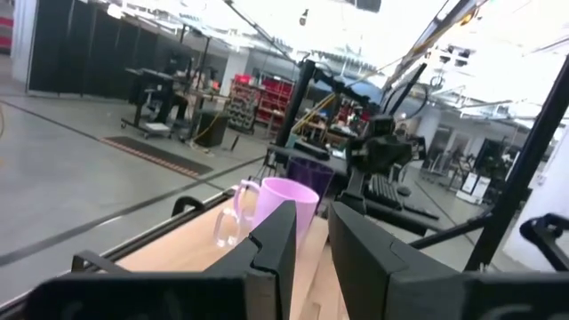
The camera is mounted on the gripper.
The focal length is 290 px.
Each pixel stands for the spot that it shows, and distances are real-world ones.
<question>I want to know how far the spot at pixel (405, 140) is from the spot at pixel (258, 188). A rough figure will do. Answer in a sentence.</question>
<answer>The spot at pixel (258, 188) lies at a distance from the spot at pixel (405, 140) of about 335mm.</answer>
<question>distance from the mug located at (269, 201) to the spot at pixel (176, 61)? A rough figure will do. Answer in a sentence.</question>
<answer>As the crow flies, the mug located at (269, 201) to the spot at pixel (176, 61) is 5358mm.</answer>
<question>What's the distance from my viewpoint to the mug located at (269, 201)? A rough figure will do. Answer in a sentence.</question>
<answer>The mug located at (269, 201) lies at roughly 387mm from the camera.</answer>
<question>Could you estimate how far the spot at pixel (258, 188) is from the camera? A rough figure will do. Answer in a sentence.</question>
<answer>The range from the camera to the spot at pixel (258, 188) is 425mm.</answer>
<question>Camera-to-spot at pixel (503, 302) range? A rough figure will do. Answer in a sentence.</question>
<answer>Looking through the camera, the spot at pixel (503, 302) is about 36mm away.</answer>
<question>What's the camera depth reading for the spot at pixel (405, 140)? A rough figure will do. Answer in a sentence.</question>
<answer>Along the camera's viewing axis, the spot at pixel (405, 140) is 583mm out.</answer>
<question>What's the distance from my viewpoint to the spot at pixel (299, 144)? A rough figure will do. Answer in a sentence.</question>
<answer>From where the picture was taken, the spot at pixel (299, 144) is about 1397mm away.</answer>
